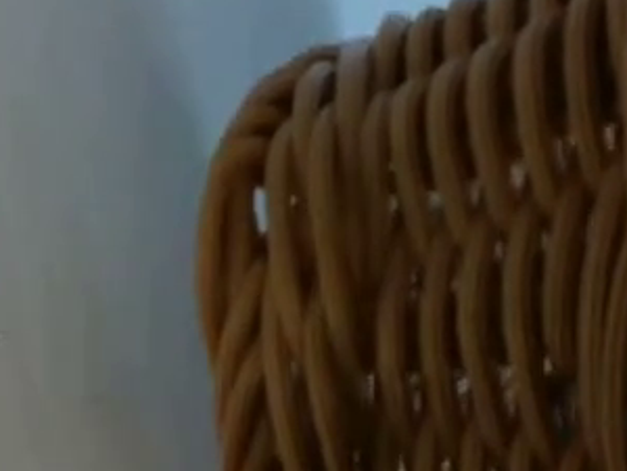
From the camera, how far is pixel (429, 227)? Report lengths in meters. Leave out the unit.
0.154
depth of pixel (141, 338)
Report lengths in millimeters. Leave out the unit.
315
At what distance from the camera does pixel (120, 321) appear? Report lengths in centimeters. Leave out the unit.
31.1
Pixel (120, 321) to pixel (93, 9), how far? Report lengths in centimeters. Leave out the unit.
7.5
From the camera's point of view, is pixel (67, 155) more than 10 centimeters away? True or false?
True.
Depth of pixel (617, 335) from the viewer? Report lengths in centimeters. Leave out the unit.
12.7
